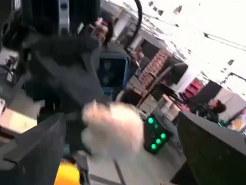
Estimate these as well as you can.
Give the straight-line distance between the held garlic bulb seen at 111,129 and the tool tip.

0.016 m

